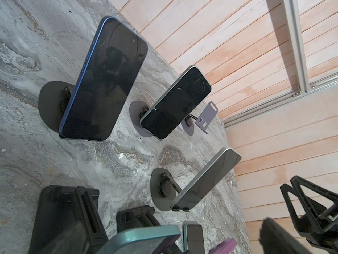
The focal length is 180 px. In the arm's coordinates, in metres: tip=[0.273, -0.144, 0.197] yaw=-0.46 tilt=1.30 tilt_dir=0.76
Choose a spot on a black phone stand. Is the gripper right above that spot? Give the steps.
Black phone stand: at (76, 212)
Going straight down, the gripper lands at: (126, 235)
Error right in the image ≈ 0.011 m, ignoring height (the point only appears left of the landing spot because of the viewpoint)
Error up in the image ≈ 0.031 m
Image right, in the arm's axes = (cos(yaw), sin(yaw)) = (cos(-0.46), sin(-0.46)) = (0.896, -0.444)
Image up, in the arm's axes = (-sin(yaw), cos(yaw)) = (0.444, 0.896)
Move = error right · image right + error up · image up = 0.011 · (0.896, -0.444) + 0.031 · (0.444, 0.896) = (0.024, 0.023) m
Goal = tip + move = (0.273, -0.144) + (0.024, 0.023) = (0.297, -0.121) m
Length of the move = √(0.024² + 0.023²) = 0.033 m
Lined up (within 0.02 m)? 0.033 ≥ 0.02, so no
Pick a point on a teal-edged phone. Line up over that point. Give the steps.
Teal-edged phone: at (132, 244)
Going straight down, the gripper lands at: (126, 235)
Error right in the image ≈ 0.007 m
Error up in the image ≈ -0.004 m
Image right, in the arm's axes = (cos(yaw), sin(yaw)) = (cos(-0.46), sin(-0.46)) = (0.896, -0.444)
Image up, in the arm's axes = (-sin(yaw), cos(yaw)) = (0.444, 0.896)
Move = error right · image right + error up · image up = 0.007 · (0.896, -0.444) + (-0.004) · (0.444, 0.896) = (0.004, -0.007) m
Goal = tip + move = (0.273, -0.144) + (0.004, -0.007) = (0.277, -0.151) m
Length of the move = √(0.004² + (-0.007)²) = 0.008 m
Lined up to begin with (within 0.02 m)? 0.008 < 0.02, so yes
